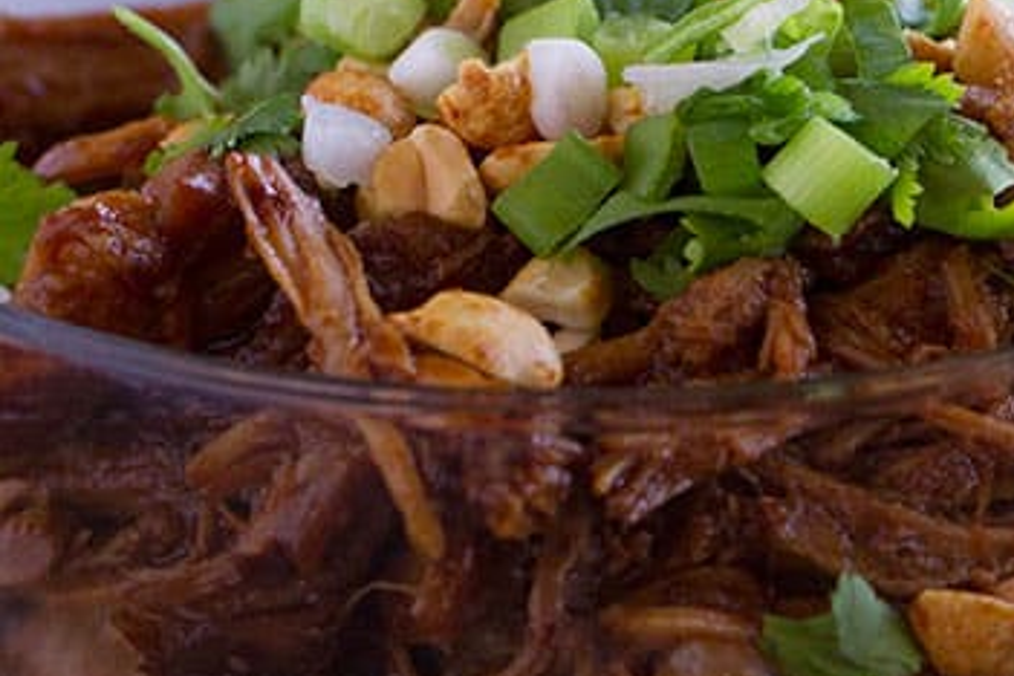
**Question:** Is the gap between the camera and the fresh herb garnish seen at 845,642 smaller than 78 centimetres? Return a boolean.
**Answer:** True

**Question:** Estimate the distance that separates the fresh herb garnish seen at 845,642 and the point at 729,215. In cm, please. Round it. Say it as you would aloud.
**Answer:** Four centimetres.

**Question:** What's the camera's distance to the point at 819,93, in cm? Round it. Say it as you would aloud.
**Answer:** Forty-three centimetres.

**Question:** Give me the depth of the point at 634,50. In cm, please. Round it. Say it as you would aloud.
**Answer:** Forty-four centimetres.

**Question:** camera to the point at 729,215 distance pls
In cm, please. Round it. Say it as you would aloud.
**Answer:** Forty-three centimetres.

